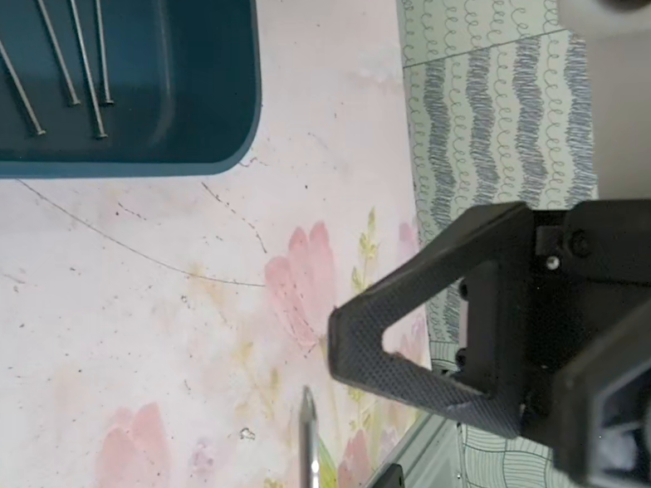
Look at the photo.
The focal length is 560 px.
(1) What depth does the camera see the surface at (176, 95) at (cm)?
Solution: About 34.7cm.
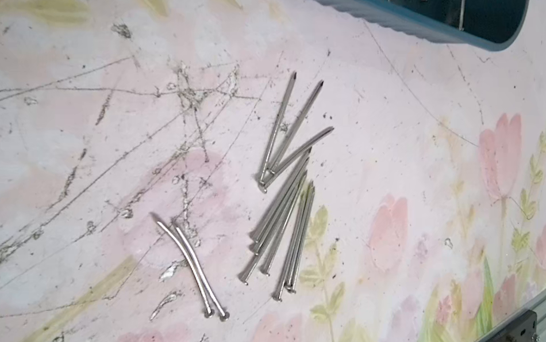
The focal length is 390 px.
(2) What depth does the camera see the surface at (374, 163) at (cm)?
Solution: About 32.4cm.
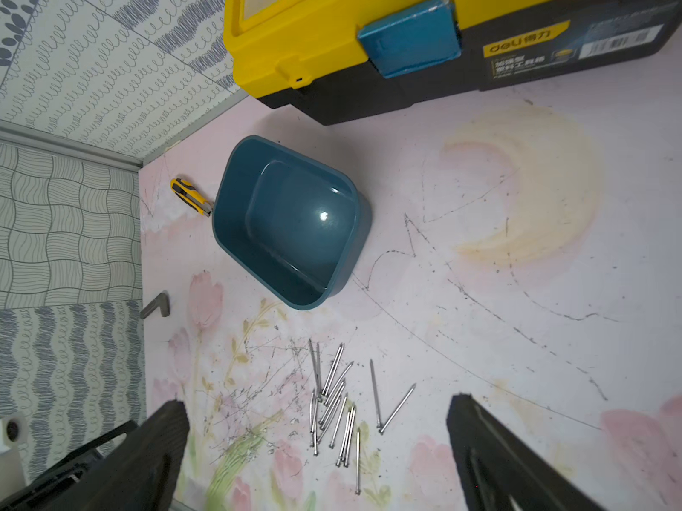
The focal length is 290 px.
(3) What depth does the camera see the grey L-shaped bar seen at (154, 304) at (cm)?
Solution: About 61.4cm.
